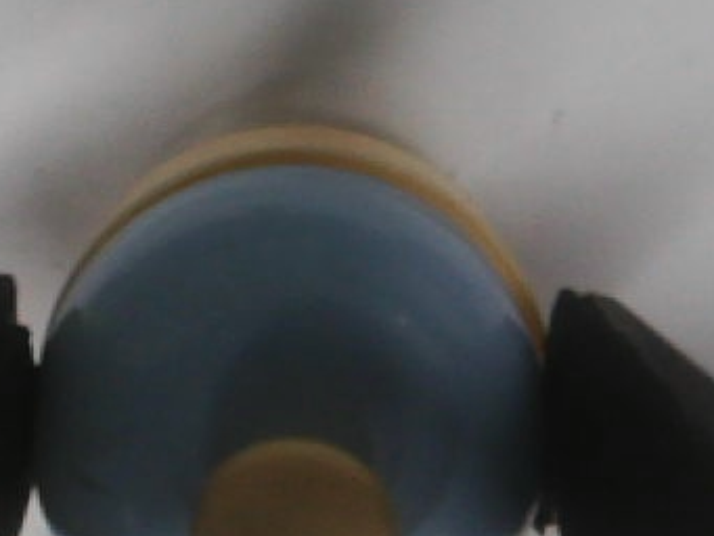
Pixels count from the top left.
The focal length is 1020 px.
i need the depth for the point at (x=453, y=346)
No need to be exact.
Relative to the camera, the point at (x=453, y=346) sits at a depth of 0.11 m.

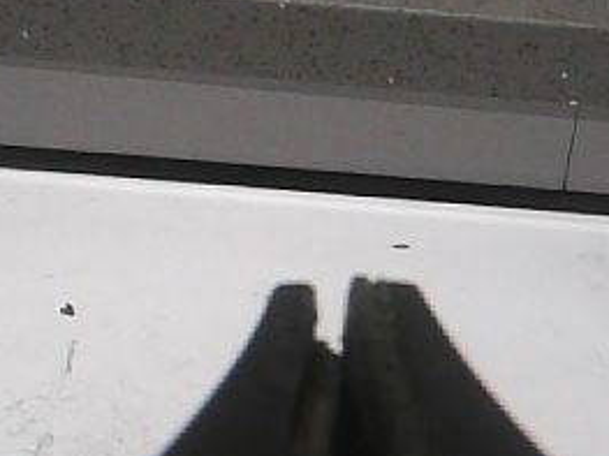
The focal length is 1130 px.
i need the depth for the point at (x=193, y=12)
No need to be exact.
Relative to the camera, the point at (x=193, y=12) sits at a depth of 0.50 m.

